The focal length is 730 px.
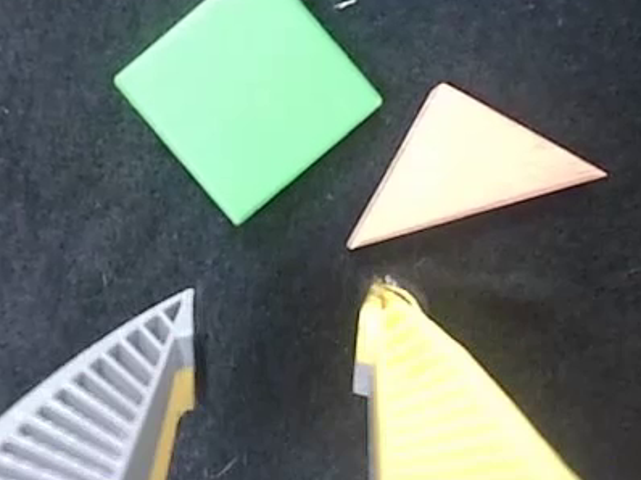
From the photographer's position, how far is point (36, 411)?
0.10m

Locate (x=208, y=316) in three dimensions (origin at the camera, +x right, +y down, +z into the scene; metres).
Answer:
(-0.022, 0.015, 0.143)

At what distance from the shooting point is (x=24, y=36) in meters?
0.13

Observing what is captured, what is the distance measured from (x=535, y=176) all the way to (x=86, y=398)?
0.09 m

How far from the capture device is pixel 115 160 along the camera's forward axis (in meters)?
0.14

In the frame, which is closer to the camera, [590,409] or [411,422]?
[411,422]

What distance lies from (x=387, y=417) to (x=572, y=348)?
64 millimetres

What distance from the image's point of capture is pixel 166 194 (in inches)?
5.49

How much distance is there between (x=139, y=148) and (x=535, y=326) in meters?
0.09

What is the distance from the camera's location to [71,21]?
0.14 metres

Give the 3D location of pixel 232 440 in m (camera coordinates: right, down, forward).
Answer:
(-0.017, 0.039, 0.145)

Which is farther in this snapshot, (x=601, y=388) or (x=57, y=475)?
(x=601, y=388)

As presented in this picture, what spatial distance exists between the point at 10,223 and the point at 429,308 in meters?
0.08

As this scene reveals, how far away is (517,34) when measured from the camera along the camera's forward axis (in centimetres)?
14.4

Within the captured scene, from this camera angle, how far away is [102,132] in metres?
0.14

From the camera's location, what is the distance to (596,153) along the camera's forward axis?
5.83 inches

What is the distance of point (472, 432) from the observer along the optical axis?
97 millimetres

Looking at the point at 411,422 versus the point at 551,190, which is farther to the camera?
the point at 551,190

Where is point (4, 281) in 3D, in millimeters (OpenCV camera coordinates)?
(-61, 8, 137)
